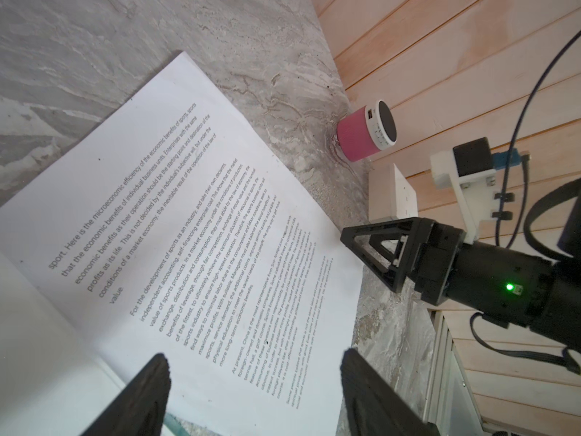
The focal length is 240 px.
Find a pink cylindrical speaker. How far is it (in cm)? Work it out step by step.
Location: (367, 132)
Edges: (357, 110), (376, 152)
Span in pixels = sqrt((376 - 357)^2 + (152 - 110)^2) = 46 px
Physical span ≈ 5.9 cm
Distance = focal length * physical span / span in pixels = 240 * 5.9 / 46 = 30.8 cm
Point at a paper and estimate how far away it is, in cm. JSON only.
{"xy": [168, 233], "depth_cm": 16.1}
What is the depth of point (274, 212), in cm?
23.1
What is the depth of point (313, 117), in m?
0.314
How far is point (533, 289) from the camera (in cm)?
18.8
